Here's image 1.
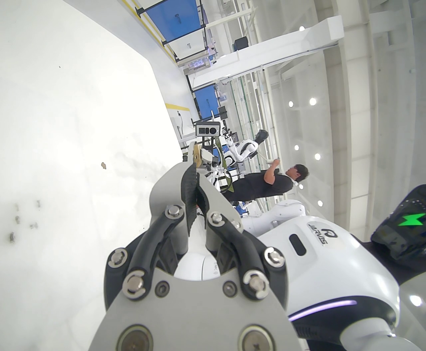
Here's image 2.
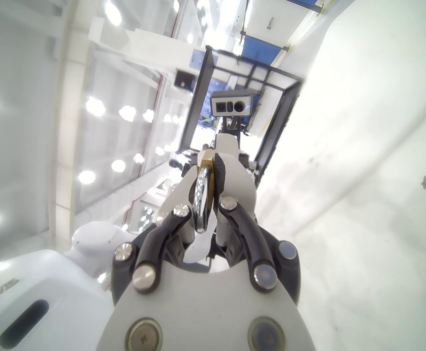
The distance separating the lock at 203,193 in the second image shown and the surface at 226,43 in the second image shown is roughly 5.1 m.
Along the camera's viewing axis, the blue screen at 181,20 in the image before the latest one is 3.2 m out.
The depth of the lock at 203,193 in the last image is 0.1 m.
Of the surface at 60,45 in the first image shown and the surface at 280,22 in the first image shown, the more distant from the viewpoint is the surface at 280,22 in the first image shown.
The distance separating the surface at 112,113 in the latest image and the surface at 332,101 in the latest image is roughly 4.7 m.
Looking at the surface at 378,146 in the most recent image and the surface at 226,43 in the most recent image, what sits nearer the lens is the surface at 378,146 in the most recent image.
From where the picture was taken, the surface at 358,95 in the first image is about 2.8 m away.
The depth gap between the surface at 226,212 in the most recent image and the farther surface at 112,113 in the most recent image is 3.9 m.
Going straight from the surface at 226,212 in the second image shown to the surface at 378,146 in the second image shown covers 0.2 m.
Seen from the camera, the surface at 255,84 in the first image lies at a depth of 5.3 m.
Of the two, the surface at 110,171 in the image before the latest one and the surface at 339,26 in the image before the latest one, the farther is the surface at 339,26 in the image before the latest one.
